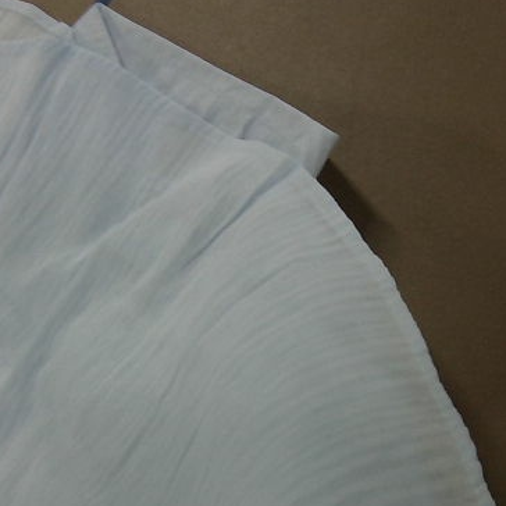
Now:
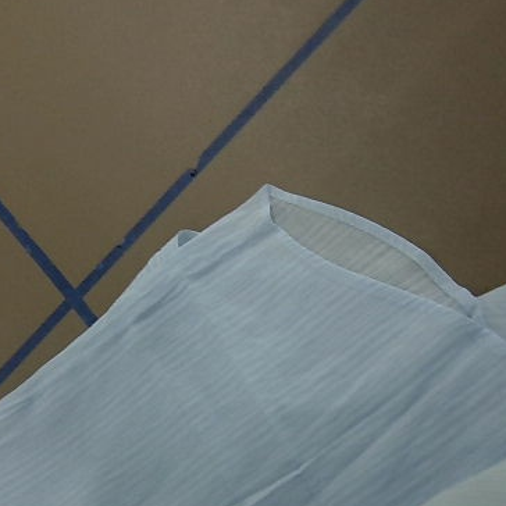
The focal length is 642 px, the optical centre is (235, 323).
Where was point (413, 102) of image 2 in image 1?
out of view
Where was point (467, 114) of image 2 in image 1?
out of view
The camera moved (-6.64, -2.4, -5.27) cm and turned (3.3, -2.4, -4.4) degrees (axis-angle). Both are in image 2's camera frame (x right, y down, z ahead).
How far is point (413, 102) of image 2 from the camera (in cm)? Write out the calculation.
Same point in image 1: out of view, so can't triangulate
Depth by eye ~ 41.1 cm
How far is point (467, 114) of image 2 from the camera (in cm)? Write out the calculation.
Same point in image 1: out of view, so can't triangulate
Depth by eye ~ 39.7 cm
